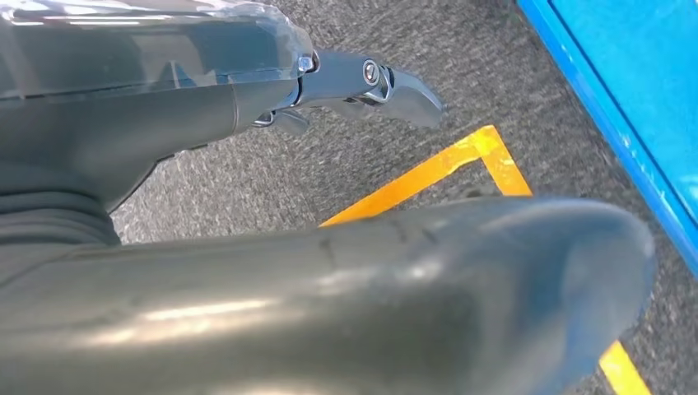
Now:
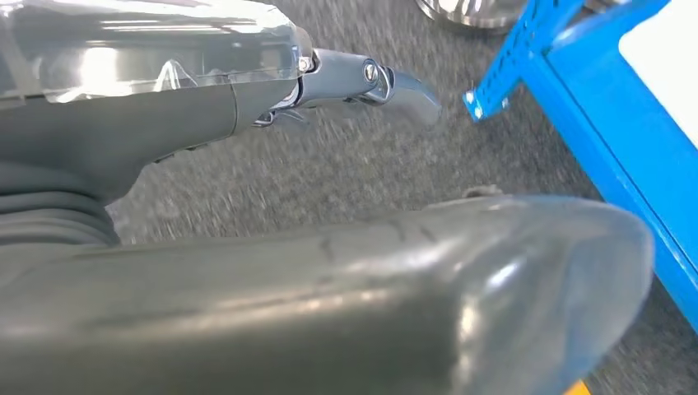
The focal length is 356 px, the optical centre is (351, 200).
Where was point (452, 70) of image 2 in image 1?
out of view
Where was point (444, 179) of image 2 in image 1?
[450, 17]
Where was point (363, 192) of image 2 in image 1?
[365, 51]
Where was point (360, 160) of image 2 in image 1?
[357, 16]
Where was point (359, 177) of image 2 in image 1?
[359, 35]
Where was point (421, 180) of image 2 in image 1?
[423, 24]
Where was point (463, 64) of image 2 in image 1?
out of view
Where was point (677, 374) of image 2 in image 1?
out of view
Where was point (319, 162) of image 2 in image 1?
[319, 28]
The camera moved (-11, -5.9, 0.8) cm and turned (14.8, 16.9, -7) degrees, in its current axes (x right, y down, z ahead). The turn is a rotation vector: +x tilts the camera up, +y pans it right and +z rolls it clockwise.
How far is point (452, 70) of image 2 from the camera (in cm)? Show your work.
Match in image 1: out of view, so can't triangulate
Depth by eye ≈ 43.7 cm
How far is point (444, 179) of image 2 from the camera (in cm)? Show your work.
Match in image 1: (450, 17)
Lens distortion: small
Without the rotation = (450, 17) rotated by (-14.8, -16.9, 7) degrees = (352, 132)
Disparity in x = 352 - 444 = -92 px
Pixels from centre = 352 - 351 = 1 px
Depth = (focal length × move right - pixels from centre × move ahead) / disparity = (356 × (-11) - 1 × 0.8) / (-92) = (-3916 - 0.8) / (-92) = -3916.8 / (-92) = 42.6 cm
